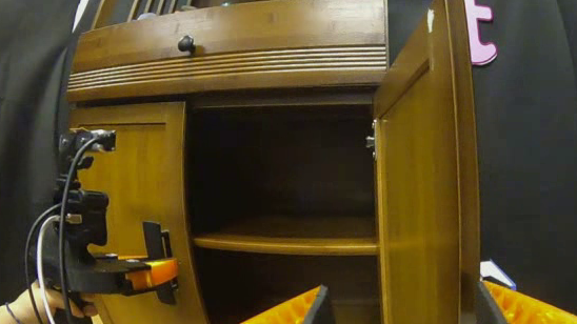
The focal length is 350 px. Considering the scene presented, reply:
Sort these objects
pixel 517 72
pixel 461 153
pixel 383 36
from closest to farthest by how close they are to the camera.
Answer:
1. pixel 461 153
2. pixel 383 36
3. pixel 517 72

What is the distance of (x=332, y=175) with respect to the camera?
0.883 metres

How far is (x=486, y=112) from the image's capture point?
86.4cm

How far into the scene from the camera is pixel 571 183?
772mm

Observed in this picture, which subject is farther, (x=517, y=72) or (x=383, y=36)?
(x=517, y=72)

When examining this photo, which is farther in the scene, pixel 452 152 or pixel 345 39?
pixel 345 39

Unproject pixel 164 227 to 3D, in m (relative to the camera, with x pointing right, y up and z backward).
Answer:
(-0.210, -0.123, -0.526)

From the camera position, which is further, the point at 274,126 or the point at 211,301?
the point at 274,126

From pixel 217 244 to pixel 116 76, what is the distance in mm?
366

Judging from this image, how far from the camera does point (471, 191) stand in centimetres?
14.0

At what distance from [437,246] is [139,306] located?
580 millimetres

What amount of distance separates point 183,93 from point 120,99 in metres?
0.137

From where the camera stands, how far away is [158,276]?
43.4 centimetres

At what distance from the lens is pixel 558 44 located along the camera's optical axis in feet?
2.646

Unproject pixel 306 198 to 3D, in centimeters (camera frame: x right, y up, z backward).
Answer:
(4.6, -10.9, -89.4)

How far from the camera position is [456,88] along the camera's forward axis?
0.462 ft

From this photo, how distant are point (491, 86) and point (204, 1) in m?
0.982

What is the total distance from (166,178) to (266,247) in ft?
0.651

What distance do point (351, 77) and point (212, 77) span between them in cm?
21.3

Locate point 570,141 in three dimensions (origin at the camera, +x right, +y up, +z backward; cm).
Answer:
(86.3, 5.4, -78.2)

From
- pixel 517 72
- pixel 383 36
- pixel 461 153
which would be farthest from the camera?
pixel 517 72

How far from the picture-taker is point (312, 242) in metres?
0.527

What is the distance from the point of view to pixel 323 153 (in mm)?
886
